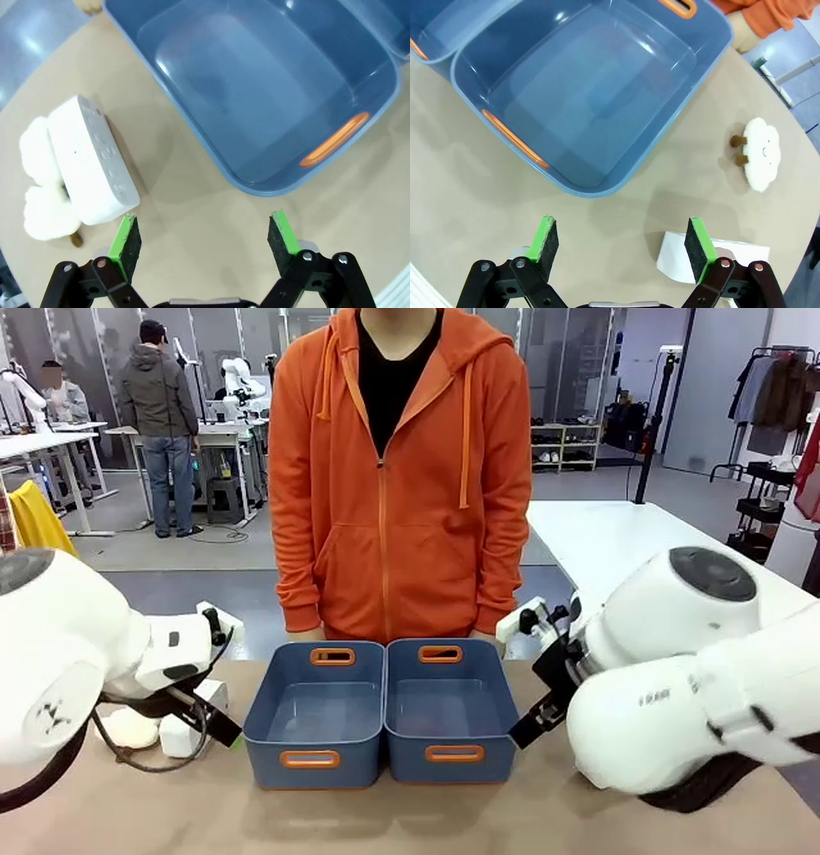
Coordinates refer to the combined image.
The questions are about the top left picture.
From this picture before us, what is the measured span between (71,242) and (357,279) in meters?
0.327

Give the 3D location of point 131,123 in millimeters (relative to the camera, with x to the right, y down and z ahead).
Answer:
(-91, -42, 276)

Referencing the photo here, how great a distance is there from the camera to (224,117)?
257 mm

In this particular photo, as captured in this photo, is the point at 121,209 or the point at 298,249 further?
the point at 121,209

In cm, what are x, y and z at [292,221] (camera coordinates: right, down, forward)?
(9.9, 7.2, 24.4)

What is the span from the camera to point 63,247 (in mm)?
273

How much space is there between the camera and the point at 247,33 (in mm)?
264

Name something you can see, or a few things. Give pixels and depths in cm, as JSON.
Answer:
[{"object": "plush toy", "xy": [41, 199], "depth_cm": 22.6}]

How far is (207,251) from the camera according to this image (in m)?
0.251

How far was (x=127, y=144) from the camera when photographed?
27.4cm

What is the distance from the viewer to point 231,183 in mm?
160

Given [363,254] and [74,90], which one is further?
[74,90]

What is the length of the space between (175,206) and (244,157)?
95 mm

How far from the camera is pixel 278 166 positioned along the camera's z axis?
0.802 ft

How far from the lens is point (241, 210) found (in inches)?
9.91

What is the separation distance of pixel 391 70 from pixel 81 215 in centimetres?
33.2

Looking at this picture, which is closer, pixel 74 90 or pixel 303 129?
pixel 303 129

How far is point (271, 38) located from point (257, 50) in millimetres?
26
